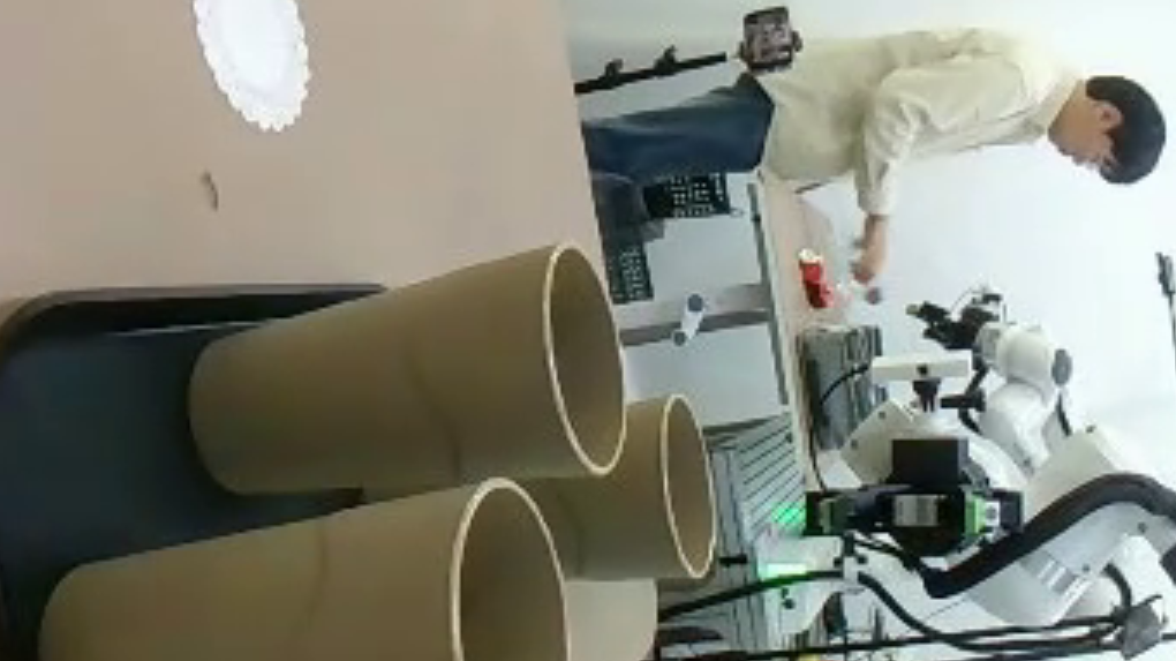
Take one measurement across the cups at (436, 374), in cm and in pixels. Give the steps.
Actual size ≈ 16.9 cm
Edge pixels: (187, 400), (620, 356)
Apparent size = √((620 - 187)² + (400 - 356)²) = 435 px
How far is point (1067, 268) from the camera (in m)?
3.210
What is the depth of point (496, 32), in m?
0.877
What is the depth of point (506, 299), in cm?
41.9
